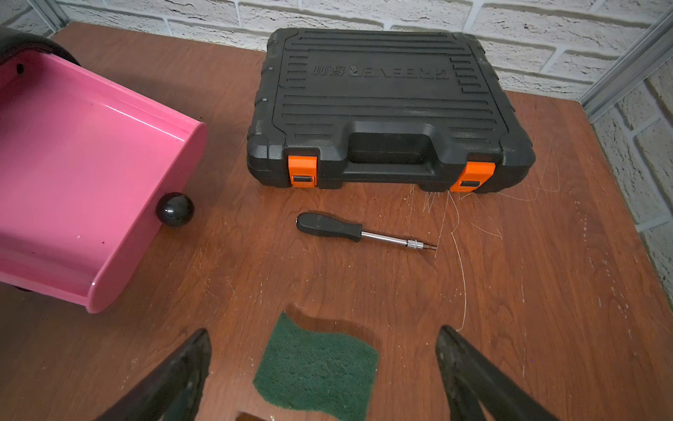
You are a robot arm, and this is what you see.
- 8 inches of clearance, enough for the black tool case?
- No
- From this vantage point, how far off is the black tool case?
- 12.6 inches
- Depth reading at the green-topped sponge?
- 9.1 inches
